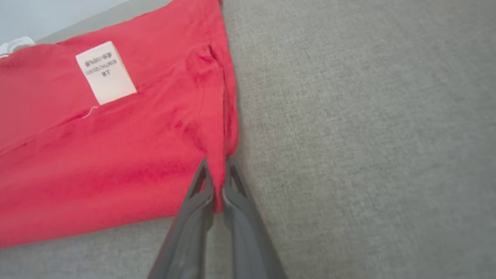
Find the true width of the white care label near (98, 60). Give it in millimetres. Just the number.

26

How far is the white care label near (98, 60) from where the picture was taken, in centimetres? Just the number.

14.1

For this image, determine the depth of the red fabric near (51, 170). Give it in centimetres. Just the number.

14.8

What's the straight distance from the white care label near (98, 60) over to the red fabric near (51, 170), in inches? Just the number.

3.1

